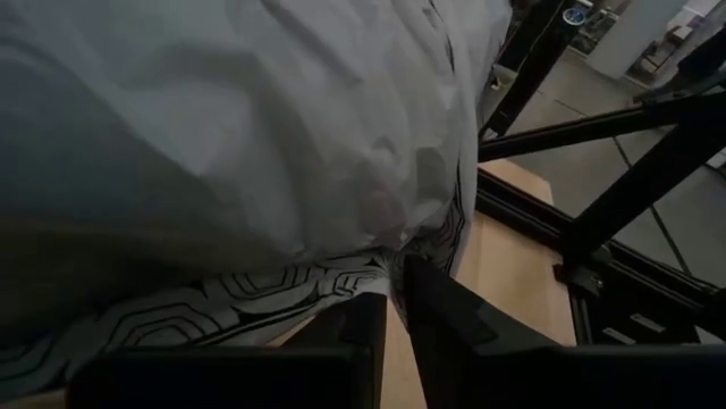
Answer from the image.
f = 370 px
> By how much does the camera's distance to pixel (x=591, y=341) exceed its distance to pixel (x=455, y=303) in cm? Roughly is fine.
32 cm
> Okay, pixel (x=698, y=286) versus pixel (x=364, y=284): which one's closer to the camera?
pixel (x=364, y=284)
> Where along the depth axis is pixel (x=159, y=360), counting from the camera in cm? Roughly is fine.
3 cm
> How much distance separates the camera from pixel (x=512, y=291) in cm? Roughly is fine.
40 cm
